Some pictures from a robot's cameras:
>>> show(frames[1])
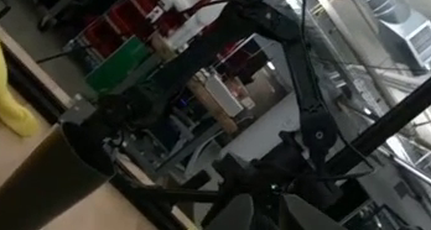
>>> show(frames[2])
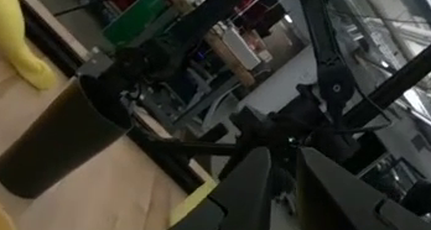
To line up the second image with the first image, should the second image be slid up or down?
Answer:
down
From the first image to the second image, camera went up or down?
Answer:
down
